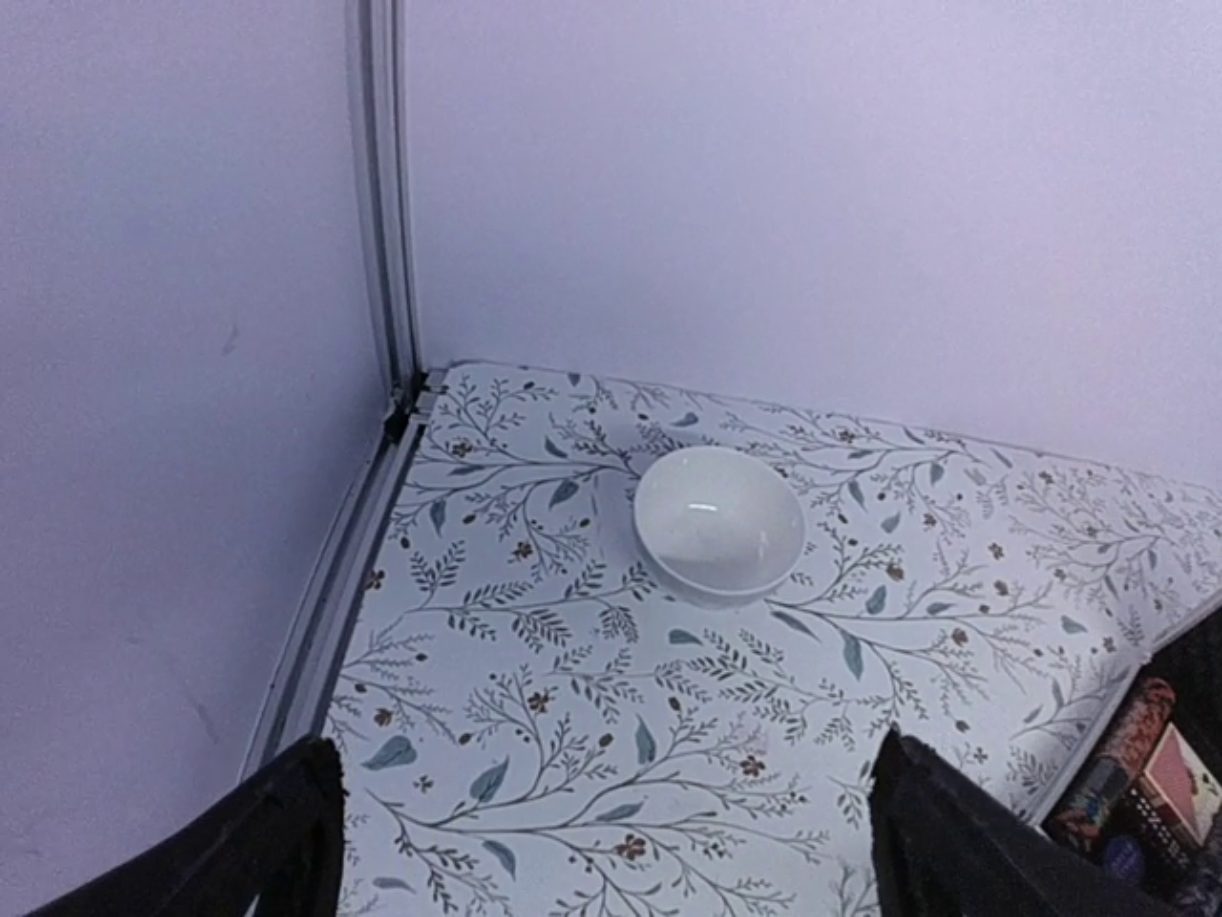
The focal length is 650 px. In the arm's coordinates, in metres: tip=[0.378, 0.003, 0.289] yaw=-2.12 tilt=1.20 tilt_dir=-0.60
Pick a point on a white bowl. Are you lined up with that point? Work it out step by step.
White bowl: pixel (718, 520)
Where the gripper would land, going straight down: (547, 896)
Error right in the image ~ 0.110 m
Error up in the image ~ 0.249 m
Image right, in the arm's axes = (cos(yaw), sin(yaw)) = (cos(-2.12), sin(-2.12)) = (-0.522, -0.853)
Image up, in the arm's axes = (-sin(yaw), cos(yaw)) = (0.853, -0.522)
Move = error right * image right + error up * image up = 0.110 * (-0.522, -0.853) + 0.249 * (0.853, -0.522) = (0.155, -0.224) m
New position = tip + move = (0.378, 0.003) + (0.155, -0.224) = (0.533, -0.221) m
Length of the move = sqrt(0.155**2 + (-0.224)**2) = 0.272 m
Lined up (within 0.02 m)? 0.272 >= 0.02, so no
